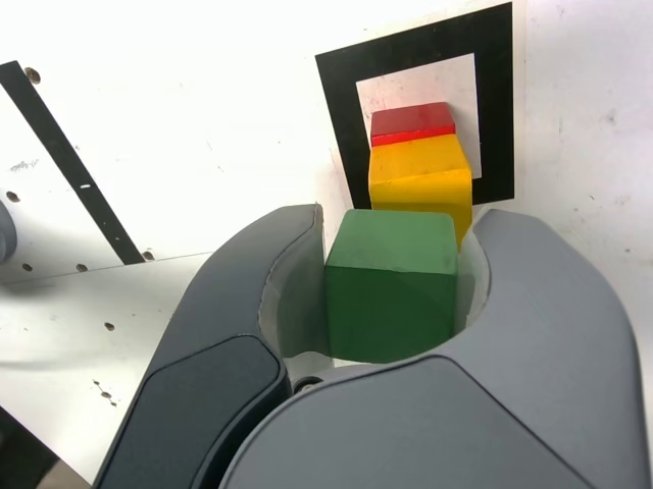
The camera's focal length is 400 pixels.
[request] Depth reading at the surface at <78, 166>? I need it in m.
[reply] 0.267 meters
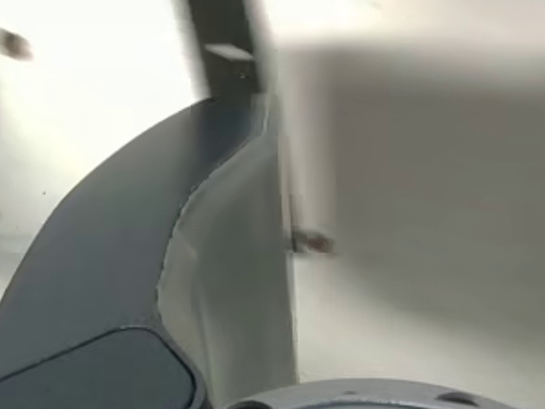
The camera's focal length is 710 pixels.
[request] Depth reading at the surface at <13, 169>? I need it in m.
[reply] 0.223 meters
